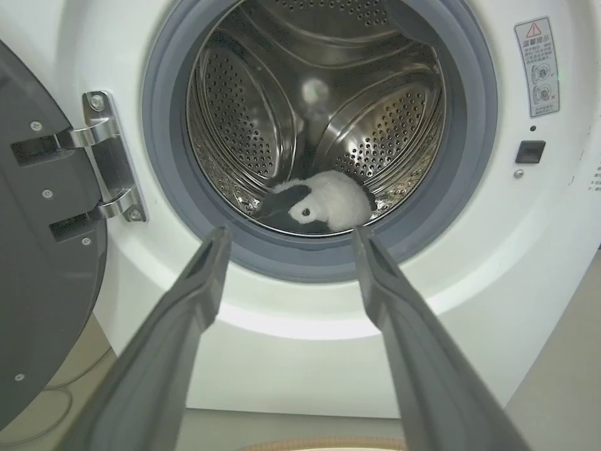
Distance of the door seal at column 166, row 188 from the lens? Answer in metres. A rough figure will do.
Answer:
0.33 metres
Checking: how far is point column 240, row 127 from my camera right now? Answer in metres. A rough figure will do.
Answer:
0.66 metres
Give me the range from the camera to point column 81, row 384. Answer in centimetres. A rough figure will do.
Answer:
62 centimetres
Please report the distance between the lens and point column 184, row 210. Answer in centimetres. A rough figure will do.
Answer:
35 centimetres
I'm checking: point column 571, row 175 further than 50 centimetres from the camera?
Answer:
no
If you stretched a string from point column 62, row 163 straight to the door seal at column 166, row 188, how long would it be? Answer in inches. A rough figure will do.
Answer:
4 inches
